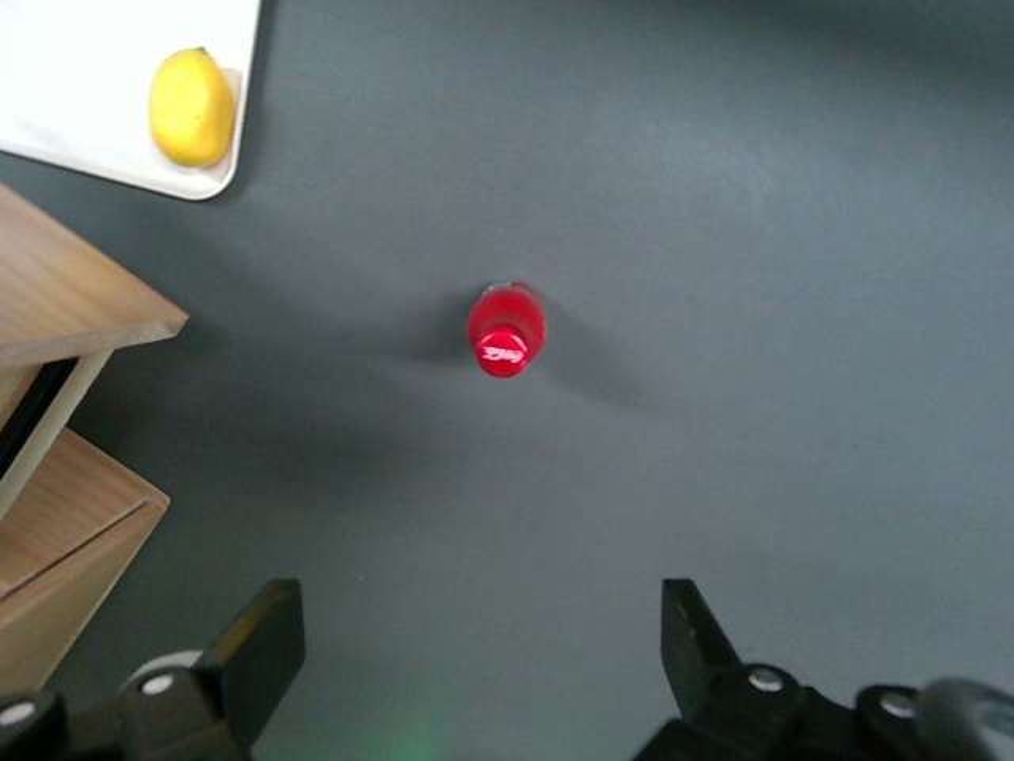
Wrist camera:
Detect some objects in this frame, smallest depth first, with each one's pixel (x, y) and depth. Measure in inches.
red bottle: [507, 324]; 13.4 in
yellow lemon: [190, 102]; 16.9 in
wooden drawer box: [73, 519]; 18.0 in
white tray: [75, 75]; 18.4 in

